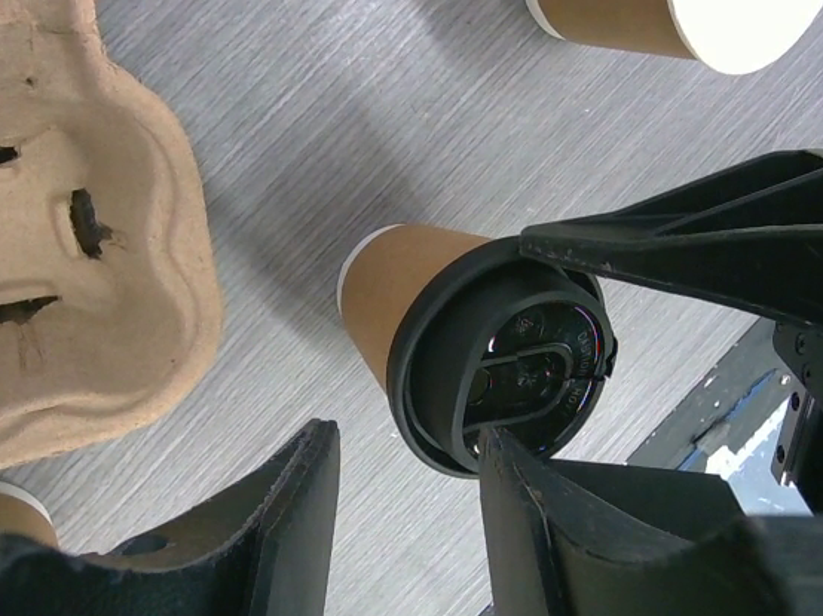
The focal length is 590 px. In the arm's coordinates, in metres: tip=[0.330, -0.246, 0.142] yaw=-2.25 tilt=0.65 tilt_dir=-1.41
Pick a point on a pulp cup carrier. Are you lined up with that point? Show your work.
Pulp cup carrier: at (63, 224)
Spot straight below the gripper: (278, 298)
Error right in the image ≈ -0.071 m
Error up in the image ≈ 0.044 m
Image right, in the arm's axes = (cos(yaw), sin(yaw)) = (cos(-2.25), sin(-2.25)) = (-0.628, -0.778)
Image up, in the arm's axes = (-sin(yaw), cos(yaw)) = (0.778, -0.628)
Move = error right × image right + error up × image up = -0.071 × (-0.628, -0.778) + 0.044 × (0.778, -0.628) = (0.079, 0.028) m
Target = tip + move = (0.330, -0.246) + (0.079, 0.028) = (0.409, -0.218) m
Distance to move = √(0.079² + 0.028²) = 0.084 m
Lined up (within 0.02 m)? 0.084 ≥ 0.02, so no
